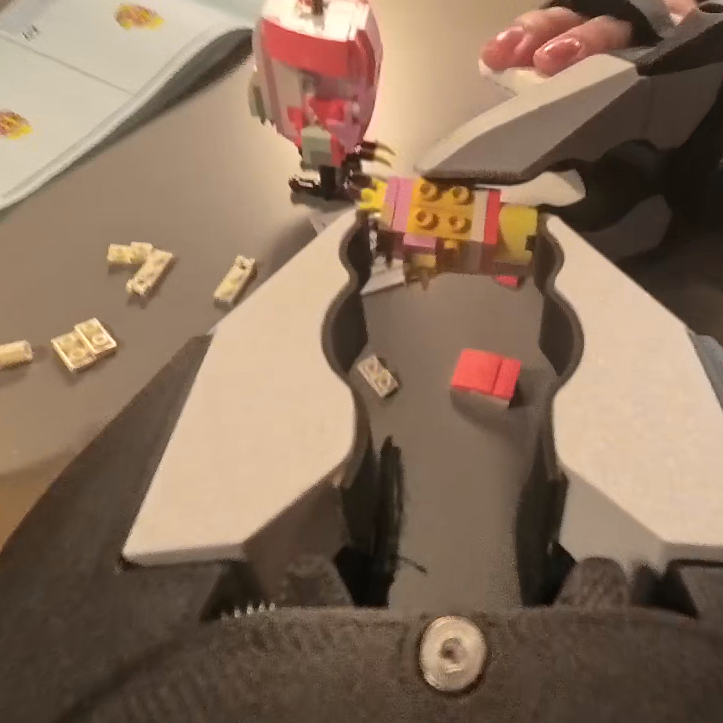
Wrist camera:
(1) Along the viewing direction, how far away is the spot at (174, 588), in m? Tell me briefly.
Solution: Looks like 0.068 metres.
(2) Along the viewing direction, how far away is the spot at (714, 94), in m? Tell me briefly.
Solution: Looks like 0.143 metres.
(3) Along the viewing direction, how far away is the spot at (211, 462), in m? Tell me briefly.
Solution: Looks like 0.079 metres.
